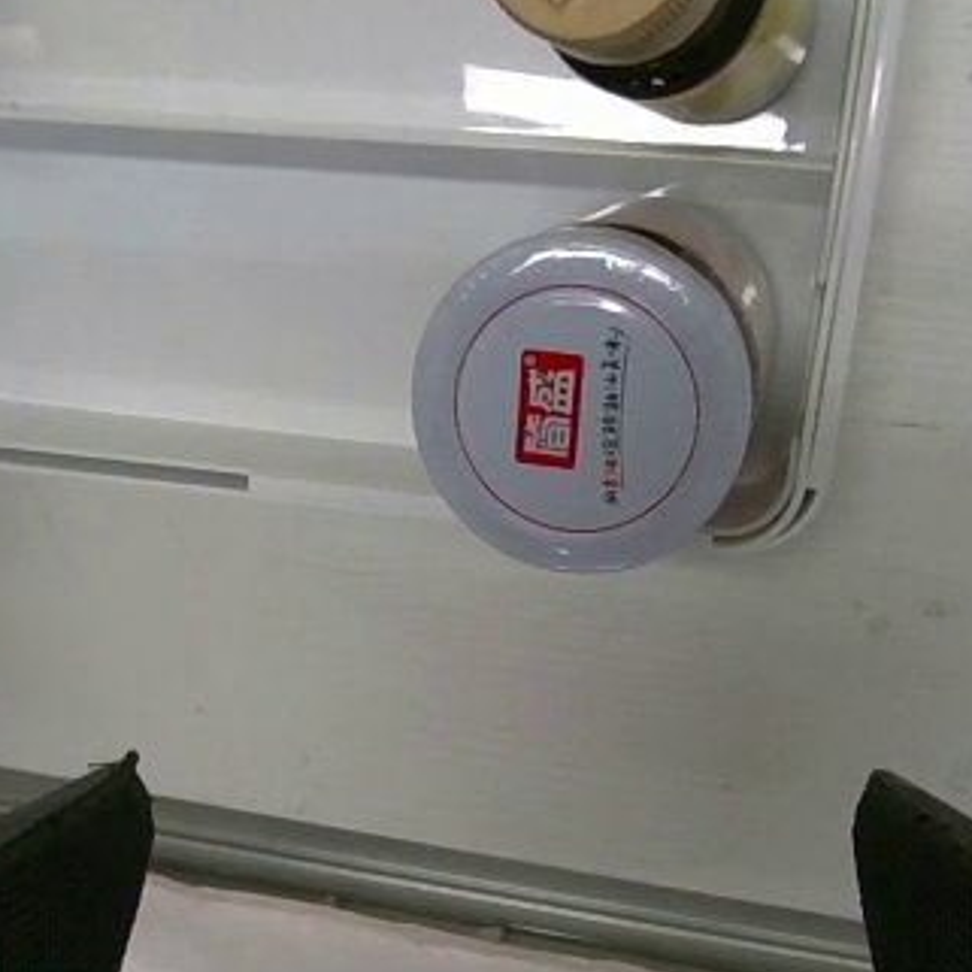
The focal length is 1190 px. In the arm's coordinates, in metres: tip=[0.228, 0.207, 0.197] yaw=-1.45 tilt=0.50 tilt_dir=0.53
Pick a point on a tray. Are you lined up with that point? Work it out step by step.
Tray: pixel (140, 213)
Going straight down, the gripper lands at: (611, 574)
Gap right in the picture: about -0.144 m
Gap up in the picture: about 0.055 m
Picture right, in the arm's axes = (cos(yaw), sin(yaw)) = (cos(-1.45), sin(-1.45)) = (0.121, -0.993)
Picture up, in the arm's axes = (-sin(yaw), cos(yaw)) = (0.993, 0.121)
Move = gap right * picture right + gap up * picture up = -0.144 * (0.121, -0.993) + 0.055 * (0.993, 0.121) = (0.037, 0.150) m
Goal = tip + move = (0.228, 0.207) + (0.037, 0.150) = (0.265, 0.357) m
Distance to move = sqrt(0.037^2 + 0.150^2) = 0.154 m
Lined up (within 0.02 m)? 0.154 >= 0.02, so no
